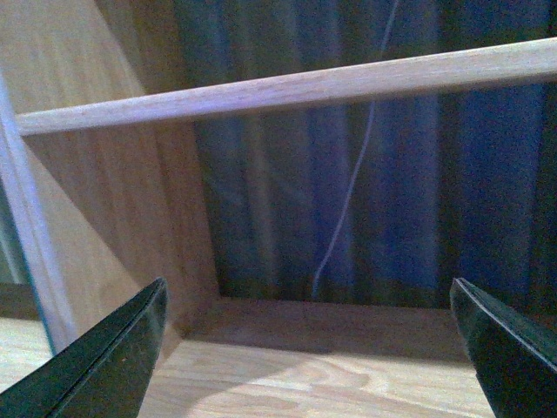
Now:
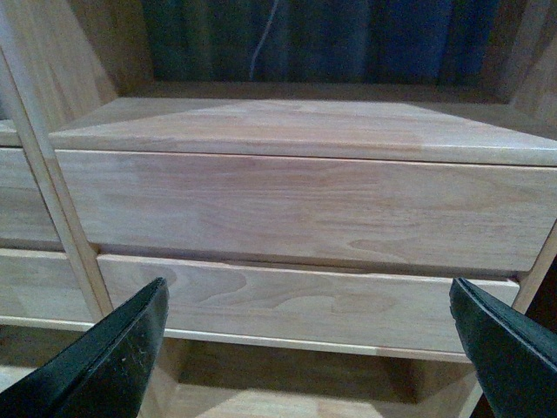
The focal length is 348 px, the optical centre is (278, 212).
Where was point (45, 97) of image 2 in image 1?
hidden
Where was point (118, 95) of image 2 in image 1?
[182, 340]
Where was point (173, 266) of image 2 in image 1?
out of view
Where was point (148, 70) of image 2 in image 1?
[213, 290]
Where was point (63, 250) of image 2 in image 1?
out of view
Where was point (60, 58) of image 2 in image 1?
hidden
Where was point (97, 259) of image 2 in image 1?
out of view
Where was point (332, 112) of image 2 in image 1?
[408, 399]
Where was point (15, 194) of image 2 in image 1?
out of view
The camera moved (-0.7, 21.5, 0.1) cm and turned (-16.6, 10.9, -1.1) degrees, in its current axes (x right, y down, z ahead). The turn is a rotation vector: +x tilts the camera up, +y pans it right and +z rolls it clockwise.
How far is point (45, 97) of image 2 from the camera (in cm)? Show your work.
In image 1: hidden, so can't triangulate
Depth ≈ 37.9 cm
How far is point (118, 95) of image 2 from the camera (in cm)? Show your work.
In image 1: (182, 340)
Lens distortion: small
With the camera's turn undone = (182, 340) rotated by (16.6, -10.9, 1.1) degrees = (113, 236)
Disparity in y = 236 - 95 = 141 px
Pixels from centre = 236 - 212 = 24 px
Depth = (focal length × move down - pixels from centre × move ahead) / disparity = (348 × 21.5 - 24 × 0.1) / 141 = (7482 - 2.4) / 141 = 7479.6 / 141 = 53.0 cm
